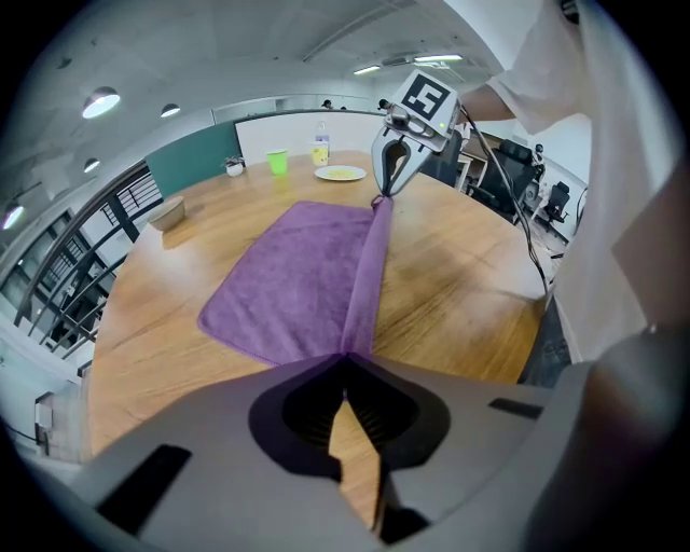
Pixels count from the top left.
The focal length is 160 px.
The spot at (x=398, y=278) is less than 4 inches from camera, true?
no
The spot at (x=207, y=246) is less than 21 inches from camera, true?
yes
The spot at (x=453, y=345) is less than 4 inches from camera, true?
no
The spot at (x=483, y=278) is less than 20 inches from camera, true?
yes
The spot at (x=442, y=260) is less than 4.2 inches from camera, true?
no
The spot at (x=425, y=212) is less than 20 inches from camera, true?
yes
